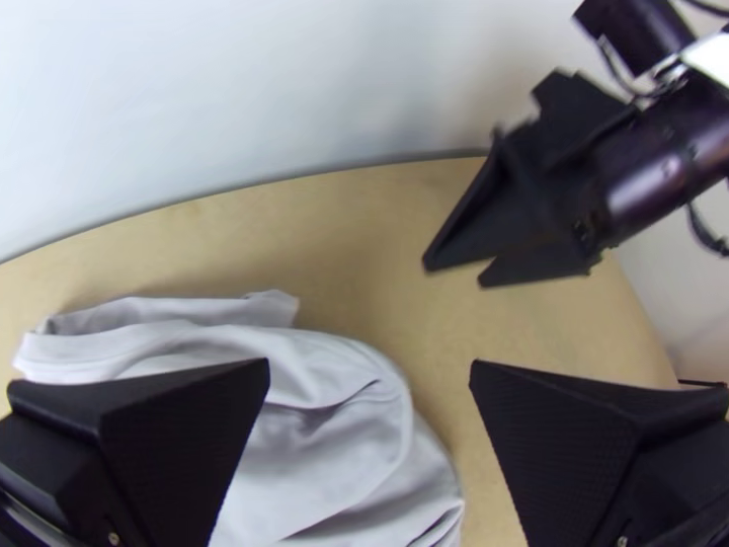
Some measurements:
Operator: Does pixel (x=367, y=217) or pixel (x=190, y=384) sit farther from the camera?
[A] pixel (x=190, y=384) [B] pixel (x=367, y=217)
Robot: B
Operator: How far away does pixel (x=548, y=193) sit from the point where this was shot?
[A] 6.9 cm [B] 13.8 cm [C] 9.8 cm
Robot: B
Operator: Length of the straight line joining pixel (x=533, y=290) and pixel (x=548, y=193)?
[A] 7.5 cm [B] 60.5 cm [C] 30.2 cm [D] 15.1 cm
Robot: C
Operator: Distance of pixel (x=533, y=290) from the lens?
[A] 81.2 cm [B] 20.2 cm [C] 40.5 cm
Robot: C
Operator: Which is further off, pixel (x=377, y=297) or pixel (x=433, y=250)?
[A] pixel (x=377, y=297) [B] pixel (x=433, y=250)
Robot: A
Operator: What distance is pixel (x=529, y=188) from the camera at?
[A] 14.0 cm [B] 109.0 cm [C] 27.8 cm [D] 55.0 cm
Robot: A
